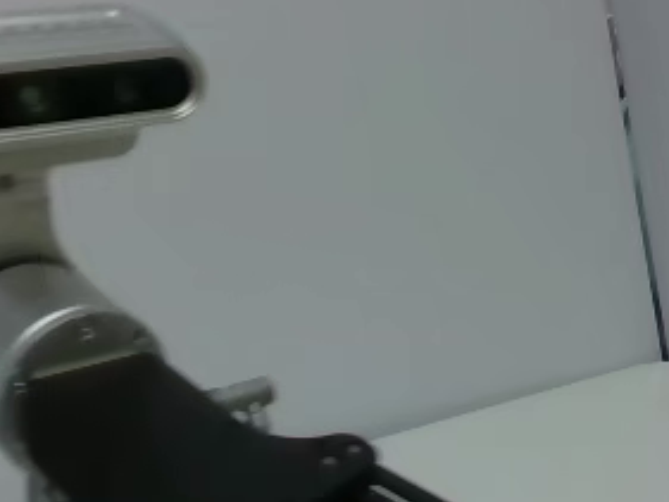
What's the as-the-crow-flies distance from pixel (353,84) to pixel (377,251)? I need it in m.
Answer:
0.103 m
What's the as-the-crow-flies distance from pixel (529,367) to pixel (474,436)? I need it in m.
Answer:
0.089 m
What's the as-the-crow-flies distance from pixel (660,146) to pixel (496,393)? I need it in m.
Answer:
0.188 m
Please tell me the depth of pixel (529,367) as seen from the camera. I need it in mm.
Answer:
932 mm
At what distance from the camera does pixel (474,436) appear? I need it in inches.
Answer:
33.9 in
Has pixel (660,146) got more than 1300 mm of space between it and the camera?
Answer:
no
